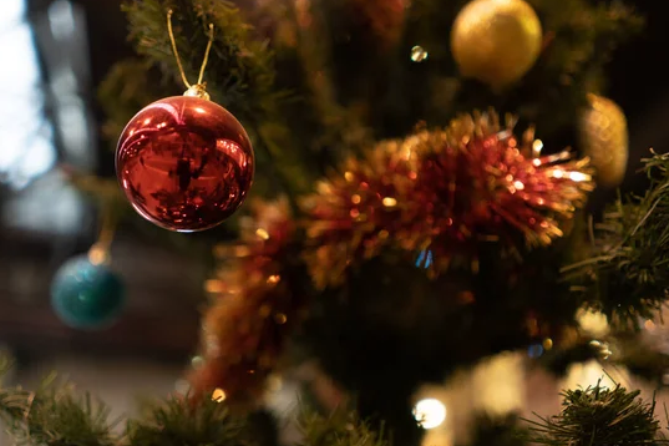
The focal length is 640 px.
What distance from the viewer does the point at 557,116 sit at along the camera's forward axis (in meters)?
0.57

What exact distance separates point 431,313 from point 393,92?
0.22 metres

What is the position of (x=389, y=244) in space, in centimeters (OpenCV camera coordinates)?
(4, 2, 51)

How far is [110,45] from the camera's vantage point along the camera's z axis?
117 centimetres

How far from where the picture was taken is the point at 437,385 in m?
0.60

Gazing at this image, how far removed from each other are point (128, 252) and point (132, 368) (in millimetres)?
401

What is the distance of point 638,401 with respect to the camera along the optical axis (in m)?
0.33

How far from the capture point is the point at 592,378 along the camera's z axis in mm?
908

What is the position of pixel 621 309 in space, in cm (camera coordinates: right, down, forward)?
(18, 6, 41)

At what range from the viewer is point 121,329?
1.92 metres

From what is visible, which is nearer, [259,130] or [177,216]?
[177,216]

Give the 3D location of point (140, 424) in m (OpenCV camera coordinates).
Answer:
(-0.12, 0.12, 0.39)

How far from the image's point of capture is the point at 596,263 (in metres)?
0.42

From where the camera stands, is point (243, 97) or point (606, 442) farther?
point (243, 97)

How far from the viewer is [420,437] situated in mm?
540

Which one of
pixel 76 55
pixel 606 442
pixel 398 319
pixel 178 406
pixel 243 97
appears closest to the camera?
pixel 606 442

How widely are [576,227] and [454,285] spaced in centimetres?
11

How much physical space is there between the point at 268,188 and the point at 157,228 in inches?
5.7

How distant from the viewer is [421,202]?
451 mm

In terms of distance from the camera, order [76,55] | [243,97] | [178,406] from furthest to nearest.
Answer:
[76,55], [243,97], [178,406]

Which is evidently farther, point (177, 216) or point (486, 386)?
point (486, 386)

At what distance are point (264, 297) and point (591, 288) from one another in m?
0.25

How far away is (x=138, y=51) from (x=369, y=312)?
0.92 ft
